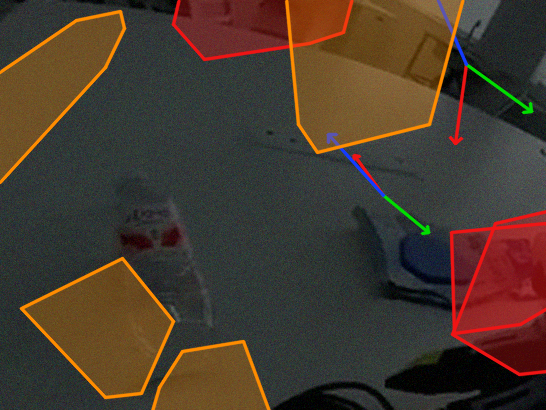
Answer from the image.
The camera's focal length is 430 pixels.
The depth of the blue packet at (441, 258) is 46.9 centimeters.
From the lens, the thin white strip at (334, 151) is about 61.9 centimeters away.
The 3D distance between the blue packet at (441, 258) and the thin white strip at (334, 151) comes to 22.8 centimeters.
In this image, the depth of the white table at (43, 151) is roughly 40.4 centimeters.
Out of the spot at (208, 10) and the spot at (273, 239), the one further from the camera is the spot at (208, 10).
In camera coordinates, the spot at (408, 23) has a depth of 383.3 centimeters.
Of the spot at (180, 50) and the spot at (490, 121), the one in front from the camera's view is the spot at (180, 50).
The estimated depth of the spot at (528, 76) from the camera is 259.1 centimeters.
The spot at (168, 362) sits 25.7 centimeters from the camera.
